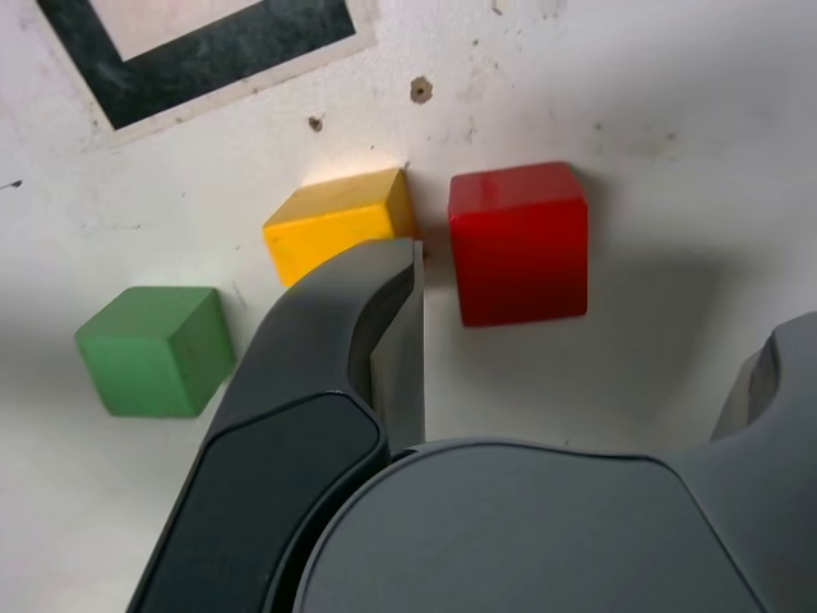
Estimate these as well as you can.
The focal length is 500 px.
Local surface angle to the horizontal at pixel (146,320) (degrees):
89
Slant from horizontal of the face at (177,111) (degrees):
0
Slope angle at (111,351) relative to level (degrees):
9
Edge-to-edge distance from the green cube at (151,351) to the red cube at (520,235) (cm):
10.7
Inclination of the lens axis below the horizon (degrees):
58
